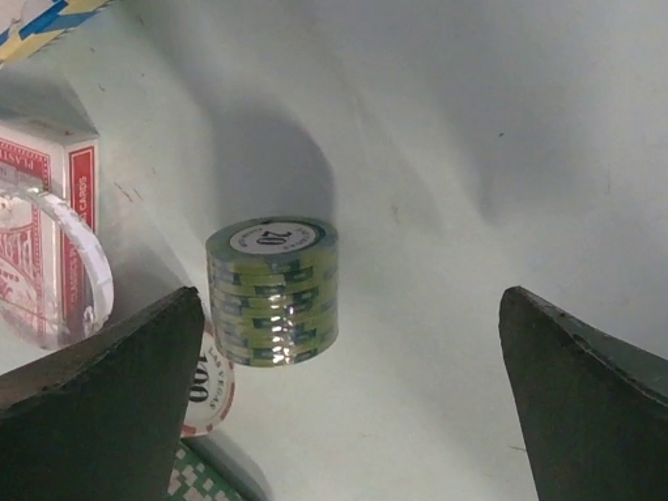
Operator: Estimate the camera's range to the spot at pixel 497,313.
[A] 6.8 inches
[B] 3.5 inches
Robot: A
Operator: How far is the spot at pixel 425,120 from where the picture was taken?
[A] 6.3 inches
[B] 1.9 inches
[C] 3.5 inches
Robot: A
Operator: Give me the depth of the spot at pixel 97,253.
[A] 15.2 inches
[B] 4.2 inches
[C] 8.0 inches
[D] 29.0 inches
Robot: C
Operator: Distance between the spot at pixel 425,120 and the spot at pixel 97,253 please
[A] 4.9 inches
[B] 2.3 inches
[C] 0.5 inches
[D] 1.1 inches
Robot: A
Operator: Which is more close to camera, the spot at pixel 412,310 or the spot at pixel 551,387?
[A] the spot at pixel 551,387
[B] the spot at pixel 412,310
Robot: A
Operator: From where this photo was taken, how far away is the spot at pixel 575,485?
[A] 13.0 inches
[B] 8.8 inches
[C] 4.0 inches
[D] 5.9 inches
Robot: C
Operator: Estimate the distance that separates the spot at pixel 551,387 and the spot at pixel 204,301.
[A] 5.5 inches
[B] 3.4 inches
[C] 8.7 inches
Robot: A
